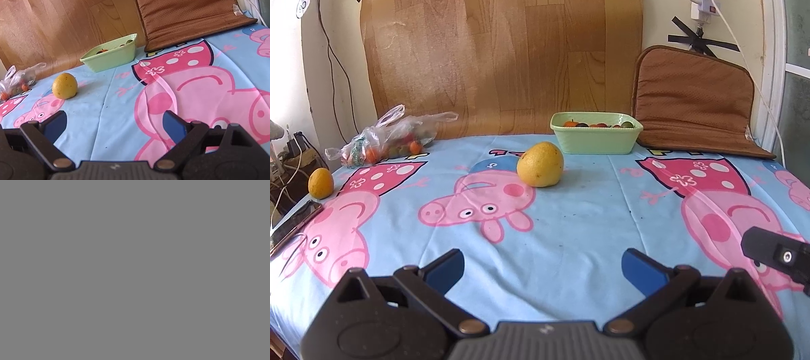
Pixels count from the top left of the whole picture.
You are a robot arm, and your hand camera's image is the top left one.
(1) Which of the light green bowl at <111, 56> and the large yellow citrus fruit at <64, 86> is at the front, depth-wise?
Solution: the large yellow citrus fruit
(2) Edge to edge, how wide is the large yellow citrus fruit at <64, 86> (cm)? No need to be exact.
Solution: 6 centimetres
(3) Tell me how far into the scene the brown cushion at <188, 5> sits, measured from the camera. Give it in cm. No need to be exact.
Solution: 53 centimetres
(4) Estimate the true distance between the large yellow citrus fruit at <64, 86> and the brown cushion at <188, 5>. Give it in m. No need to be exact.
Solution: 0.48 metres
